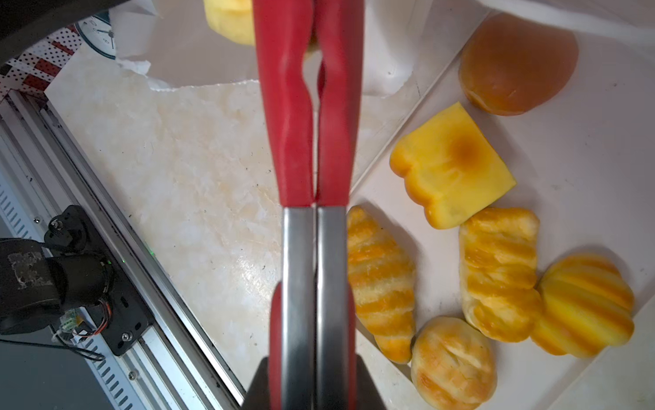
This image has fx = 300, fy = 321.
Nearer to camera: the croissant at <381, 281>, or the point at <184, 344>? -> The croissant at <381, 281>.
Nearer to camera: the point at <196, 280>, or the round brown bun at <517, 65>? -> The round brown bun at <517, 65>.
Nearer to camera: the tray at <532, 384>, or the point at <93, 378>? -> The tray at <532, 384>.
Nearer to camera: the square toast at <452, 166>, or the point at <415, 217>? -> The square toast at <452, 166>.
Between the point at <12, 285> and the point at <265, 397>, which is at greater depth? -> The point at <12, 285>.
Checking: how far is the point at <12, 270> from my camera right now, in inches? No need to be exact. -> Around 10 inches.
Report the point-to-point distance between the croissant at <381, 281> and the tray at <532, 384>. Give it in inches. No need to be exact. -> Around 7 inches.
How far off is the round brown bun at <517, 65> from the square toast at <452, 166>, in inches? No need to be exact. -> Around 4 inches.
